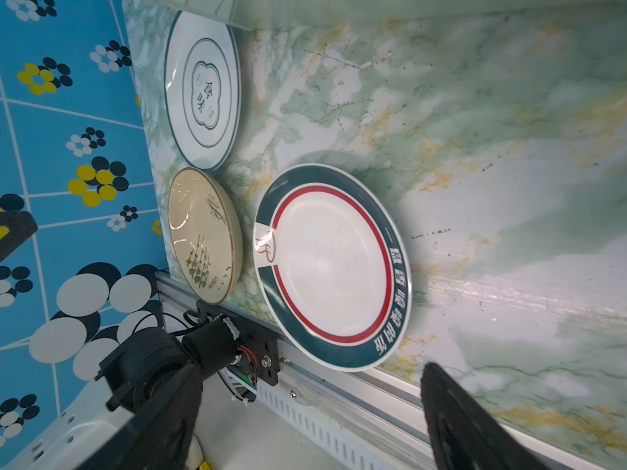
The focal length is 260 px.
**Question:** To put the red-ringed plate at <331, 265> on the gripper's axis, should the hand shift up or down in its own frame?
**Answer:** down

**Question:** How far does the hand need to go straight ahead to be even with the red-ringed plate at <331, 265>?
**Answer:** about 14.8 cm

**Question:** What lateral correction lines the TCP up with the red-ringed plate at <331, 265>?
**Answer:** 2.6 cm to the right

